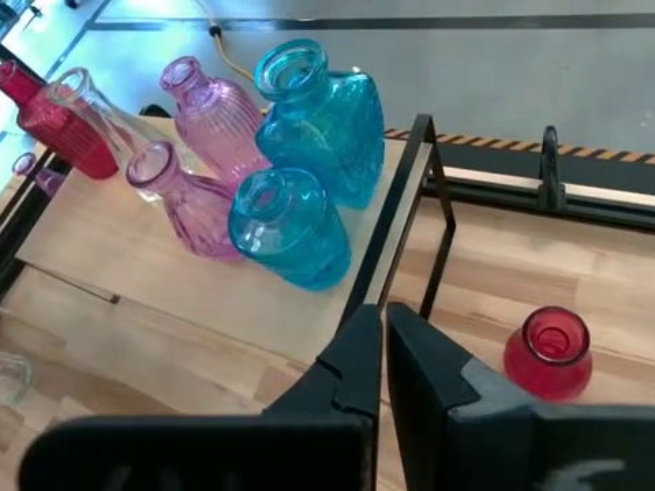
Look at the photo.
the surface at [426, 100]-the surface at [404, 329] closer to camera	surface at [404, 329]
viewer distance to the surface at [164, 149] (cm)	29.5
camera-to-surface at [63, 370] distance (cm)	57.6
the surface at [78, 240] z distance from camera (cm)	45.3
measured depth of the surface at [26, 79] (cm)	40.2
